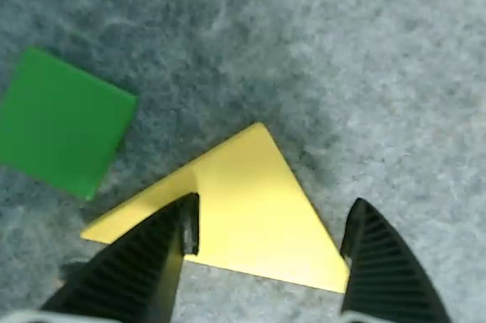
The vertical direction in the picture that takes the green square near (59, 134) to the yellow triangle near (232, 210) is down.
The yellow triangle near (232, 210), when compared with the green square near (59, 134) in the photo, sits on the right.
